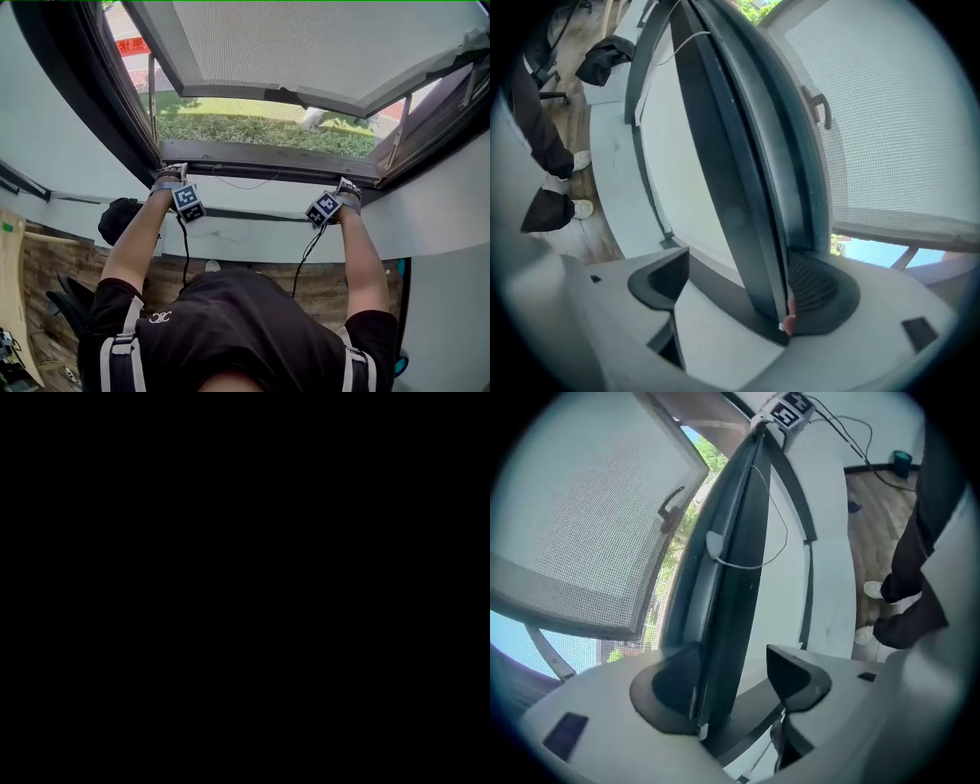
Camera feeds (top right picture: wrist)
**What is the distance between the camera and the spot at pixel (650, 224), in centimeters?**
Somewhere near 67.3 cm.

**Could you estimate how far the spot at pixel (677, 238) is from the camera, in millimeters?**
679 mm.

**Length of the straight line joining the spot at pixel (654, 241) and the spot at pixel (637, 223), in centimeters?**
My estimate is 16.5 cm.

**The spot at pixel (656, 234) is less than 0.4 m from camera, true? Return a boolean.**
False

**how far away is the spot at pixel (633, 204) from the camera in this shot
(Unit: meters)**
Estimated at 0.608 m.

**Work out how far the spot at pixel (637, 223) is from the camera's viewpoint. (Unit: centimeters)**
61.3 cm from the camera.

